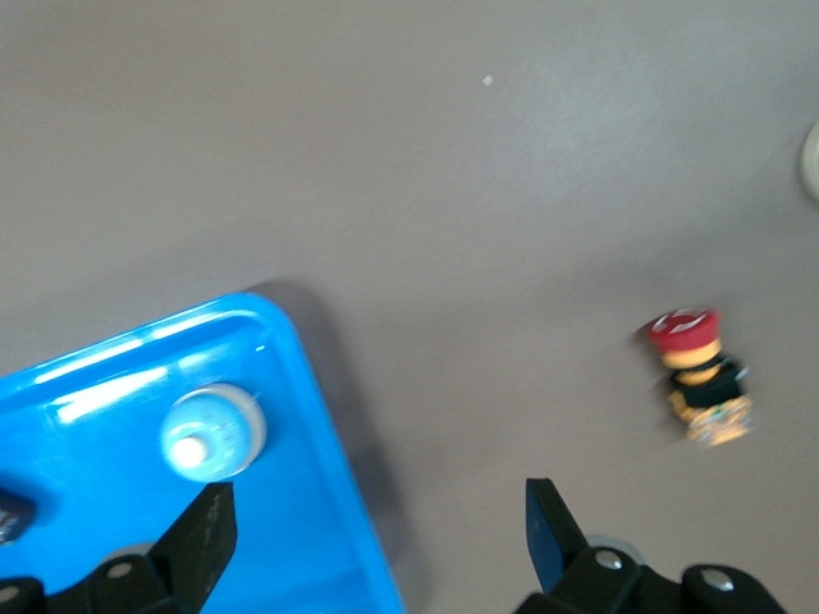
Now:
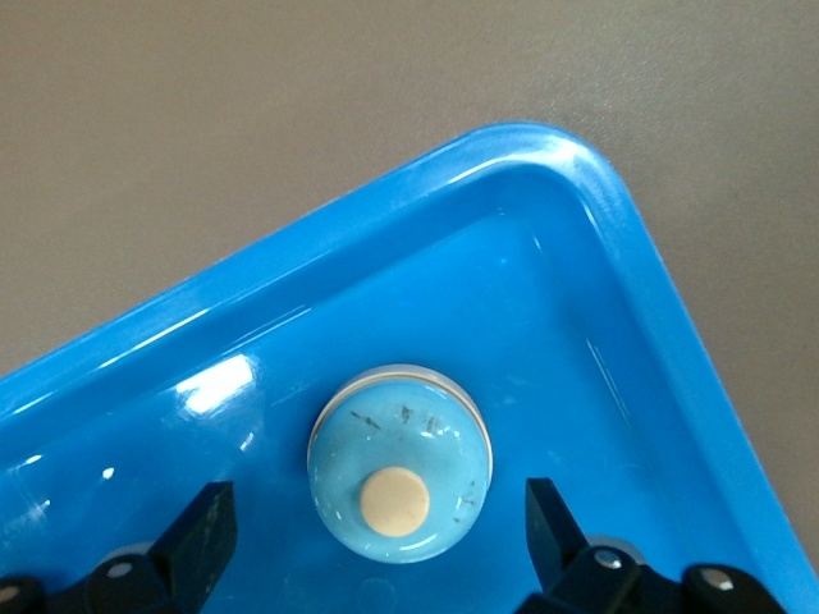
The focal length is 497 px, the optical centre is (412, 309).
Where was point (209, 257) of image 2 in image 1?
[107, 323]
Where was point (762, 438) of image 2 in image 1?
[386, 460]
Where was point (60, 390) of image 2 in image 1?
[20, 390]
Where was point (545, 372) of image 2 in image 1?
[273, 409]
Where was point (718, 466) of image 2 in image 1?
[326, 471]
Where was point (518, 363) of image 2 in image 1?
[259, 403]
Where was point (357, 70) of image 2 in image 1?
[190, 236]
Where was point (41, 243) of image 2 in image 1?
[21, 303]
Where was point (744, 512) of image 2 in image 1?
[337, 495]
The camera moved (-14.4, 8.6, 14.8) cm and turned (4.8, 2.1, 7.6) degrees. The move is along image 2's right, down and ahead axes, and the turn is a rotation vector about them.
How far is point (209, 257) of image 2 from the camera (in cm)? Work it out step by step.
In image 1: (107, 323)
Lens distortion: small
Without the rotation = (107, 323) rotated by (-4.8, -2.1, -7.6) degrees = (86, 409)
Shift in y = 409 - 257 = 152 px
Pixels from centre = 409 - 309 = 100 px
Depth = (focal length * move down - pixels from centre * move ahead) / shift = (497 * 8.6 - 100 * 14.8) / 152 = (4274.2 - 1480) / 152 = 2794.2 / 152 = 18.4 cm
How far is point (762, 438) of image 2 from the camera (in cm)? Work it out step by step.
In image 1: (386, 460)
Lens distortion: small
Without the rotation = (386, 460) rotated by (-4.8, -2.1, -7.6) degrees = (390, 510)
Shift in x = 390 - 762 = -372 px
Pixels from centre = 390 - 412 = -22 px
Depth = (focal length * move right - pixels from centre * move ahead) / shift = (497 * (-14.4) - (-22) * 14.8) / (-372) = (-7156.8 - (-325.6)) / (-372) = -6831.2 / (-372) = 18.4 cm
